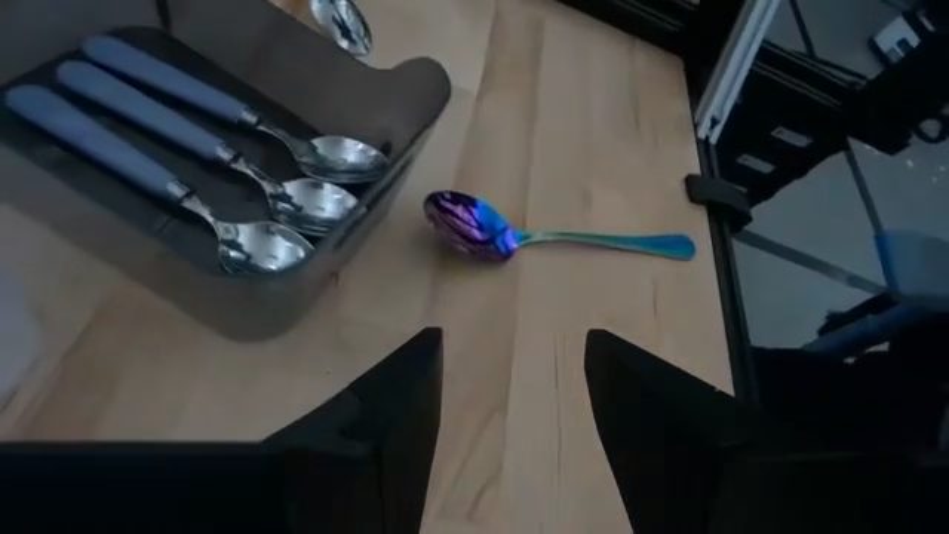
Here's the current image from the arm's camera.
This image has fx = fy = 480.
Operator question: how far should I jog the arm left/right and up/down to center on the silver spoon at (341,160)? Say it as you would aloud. left eight centimetres, then up two centimetres
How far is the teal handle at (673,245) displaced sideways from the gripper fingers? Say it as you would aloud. right thirteen centimetres
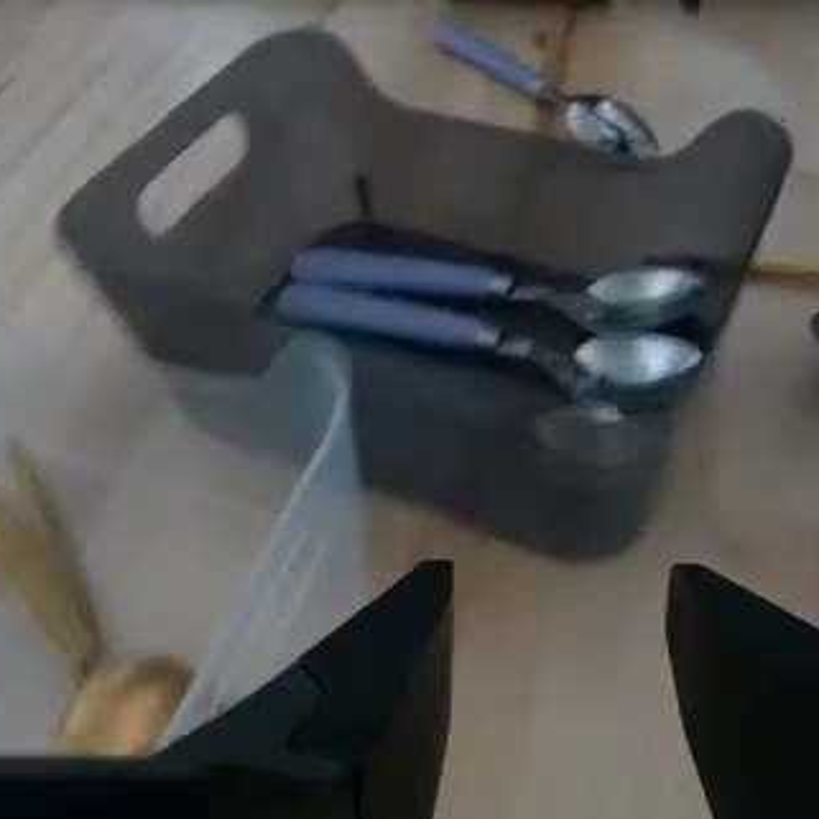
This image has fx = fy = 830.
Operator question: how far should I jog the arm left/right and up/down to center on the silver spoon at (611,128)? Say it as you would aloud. right four centimetres, then up seven centimetres
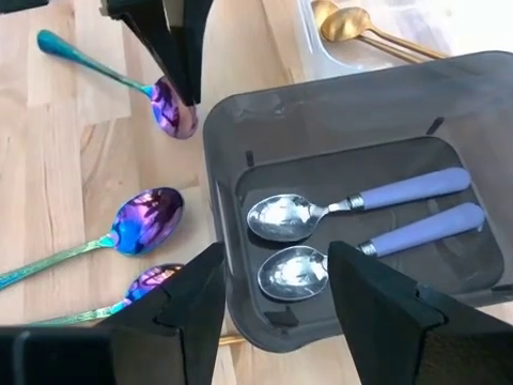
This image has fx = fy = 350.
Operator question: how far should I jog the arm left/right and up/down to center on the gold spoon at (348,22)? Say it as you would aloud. right eight centimetres, then up nine centimetres
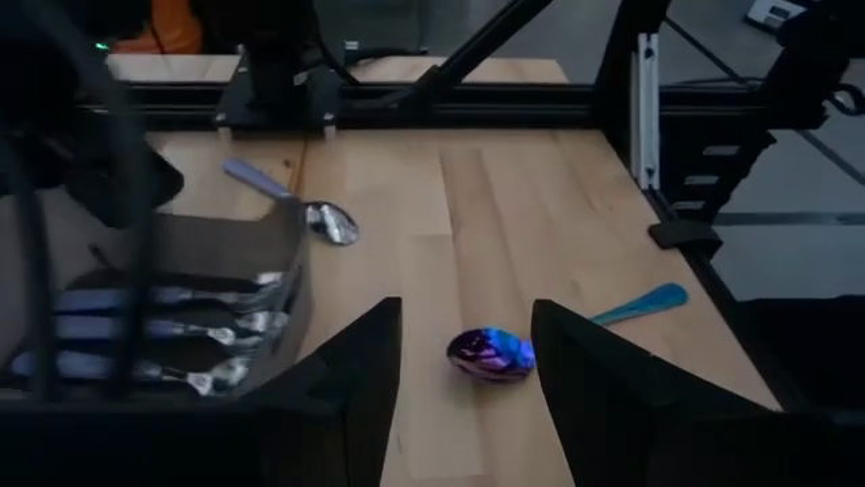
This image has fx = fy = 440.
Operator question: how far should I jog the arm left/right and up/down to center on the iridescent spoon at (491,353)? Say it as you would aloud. right two centimetres, then down ten centimetres
